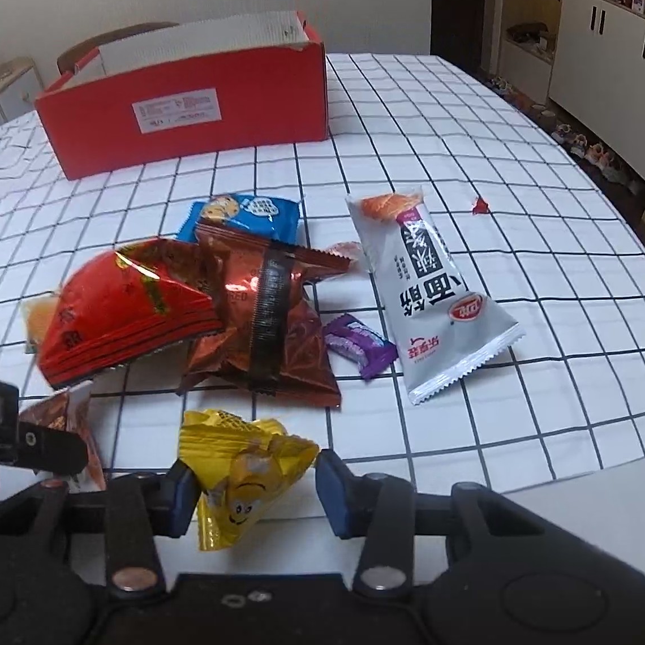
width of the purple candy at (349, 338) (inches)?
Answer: Approx. 0.8 inches
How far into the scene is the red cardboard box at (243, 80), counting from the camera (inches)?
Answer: Approx. 12.0 inches
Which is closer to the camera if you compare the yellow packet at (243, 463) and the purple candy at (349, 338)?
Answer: The yellow packet
